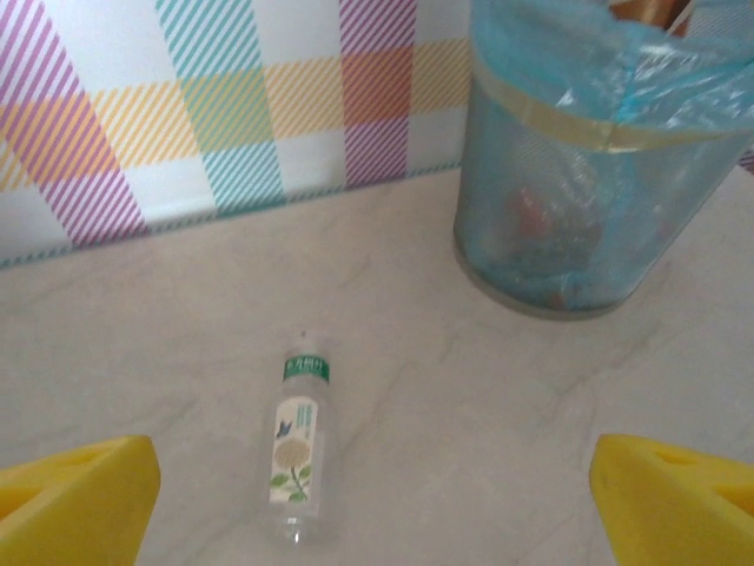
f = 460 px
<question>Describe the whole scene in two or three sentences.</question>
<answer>A clear bottle with a green band and a plant design on its label lies on a pale, marble-look surface. Behind it stands a mesh waste bin lined with a translucent blue bag, next to a white fabric with a colourful striped check pattern. Two yellow gripper fingers reach in from the lower left and right edges.</answer>
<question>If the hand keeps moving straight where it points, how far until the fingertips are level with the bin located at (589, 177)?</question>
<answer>27.5 centimeters</answer>
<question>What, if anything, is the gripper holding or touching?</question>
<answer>The gripper isn't holding or touching anything.</answer>
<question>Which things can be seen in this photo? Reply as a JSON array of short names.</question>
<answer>["clear bottle", "waste bin", "blue plastic bag", "checked fabric", "pale marbled surface", "yellow gripper fingers"]</answer>
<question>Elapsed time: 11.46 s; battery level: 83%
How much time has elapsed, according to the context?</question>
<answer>The elapsed time is 11.46 s.</answer>
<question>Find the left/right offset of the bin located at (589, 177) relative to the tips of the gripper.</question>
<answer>16.3 centimeters right</answer>
